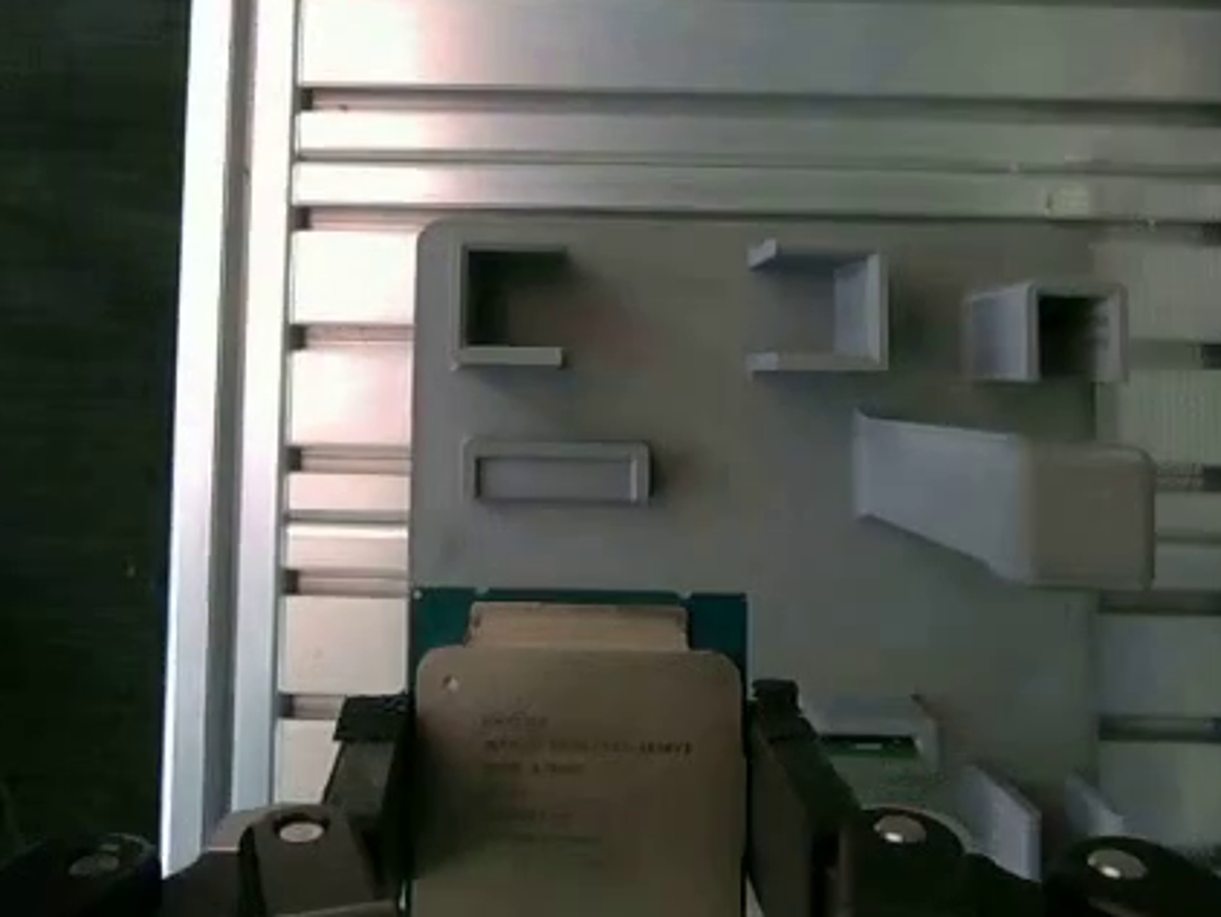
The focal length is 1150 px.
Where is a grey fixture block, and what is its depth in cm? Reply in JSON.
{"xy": [1045, 510], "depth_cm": 22.6}
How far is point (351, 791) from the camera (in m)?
0.13
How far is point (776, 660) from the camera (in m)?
0.36
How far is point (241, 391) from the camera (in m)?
0.39
